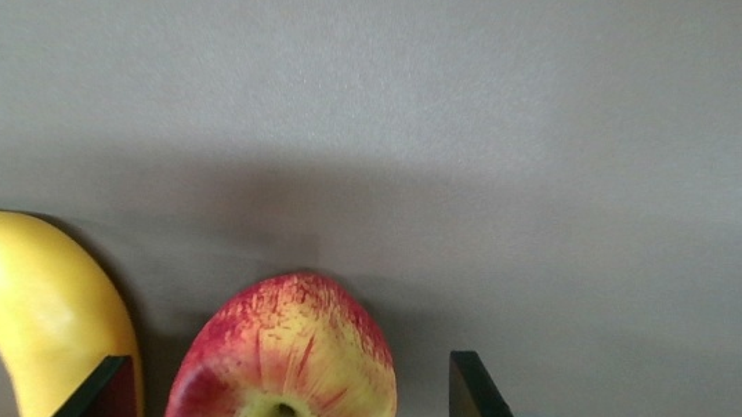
If things can only be pushed leftward in the camera's view, which of the banana or the apple should be pushed to widen the gap between them?
=> the banana
Which side of the banana is the apple on, left or right?
=> right
